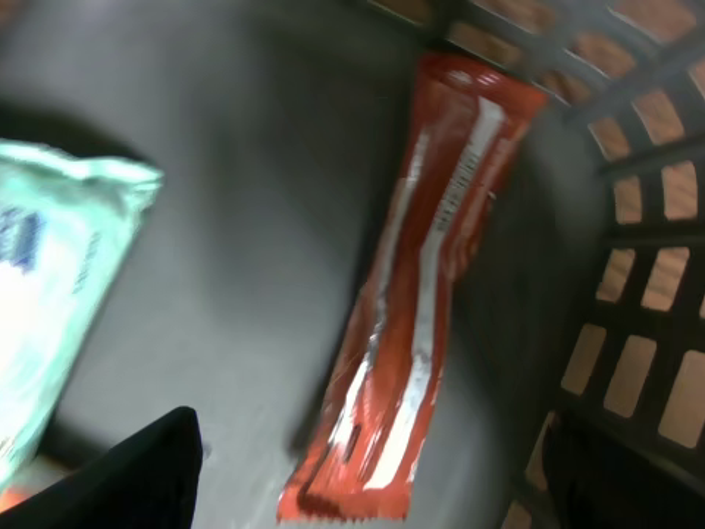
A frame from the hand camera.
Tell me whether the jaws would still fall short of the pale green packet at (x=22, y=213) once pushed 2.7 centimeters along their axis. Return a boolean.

true

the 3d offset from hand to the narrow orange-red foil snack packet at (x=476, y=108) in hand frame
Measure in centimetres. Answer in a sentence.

Your fingertips get to the narrow orange-red foil snack packet at (x=476, y=108) if you move the hand 4.1 centimeters to the right, 4.6 centimeters up and 12.2 centimeters forward.

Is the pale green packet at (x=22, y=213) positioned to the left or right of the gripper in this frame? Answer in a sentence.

With the gripper as reference, the pale green packet at (x=22, y=213) sits to the left.

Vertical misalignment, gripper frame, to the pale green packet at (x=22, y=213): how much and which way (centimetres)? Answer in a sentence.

Relative to where the jaws point in the wrist view, the pale green packet at (x=22, y=213) is 2.4 centimeters up.

